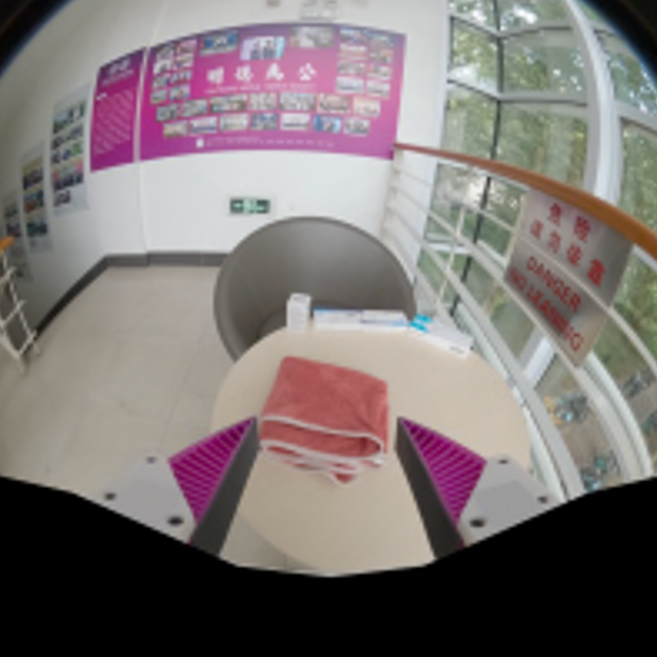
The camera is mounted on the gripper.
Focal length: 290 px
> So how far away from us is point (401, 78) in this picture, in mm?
1534 mm.
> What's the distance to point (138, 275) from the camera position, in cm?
229.9 cm.
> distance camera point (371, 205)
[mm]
2246 mm.
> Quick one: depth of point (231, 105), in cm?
164.4 cm.
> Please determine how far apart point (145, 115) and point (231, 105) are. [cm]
81.9 cm.
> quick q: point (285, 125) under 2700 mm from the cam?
Yes.
